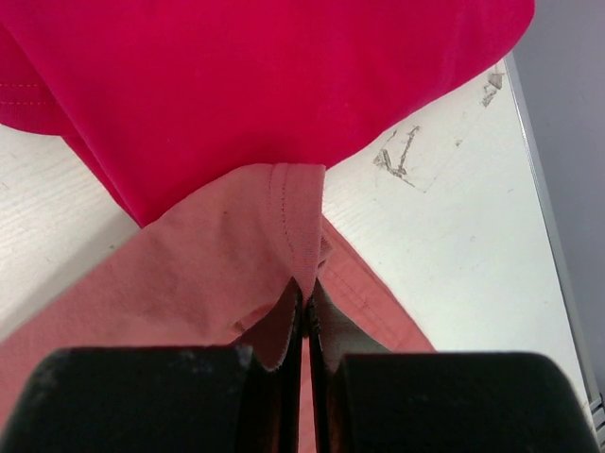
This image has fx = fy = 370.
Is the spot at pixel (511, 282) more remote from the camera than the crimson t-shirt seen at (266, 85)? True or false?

True

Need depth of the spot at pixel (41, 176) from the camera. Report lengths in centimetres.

17.0 cm

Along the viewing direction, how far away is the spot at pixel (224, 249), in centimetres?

17.4 cm

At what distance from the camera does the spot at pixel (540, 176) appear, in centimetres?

26.9 cm

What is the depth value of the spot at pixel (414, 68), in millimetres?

185 mm

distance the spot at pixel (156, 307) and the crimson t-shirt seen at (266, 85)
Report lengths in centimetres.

11.9 cm

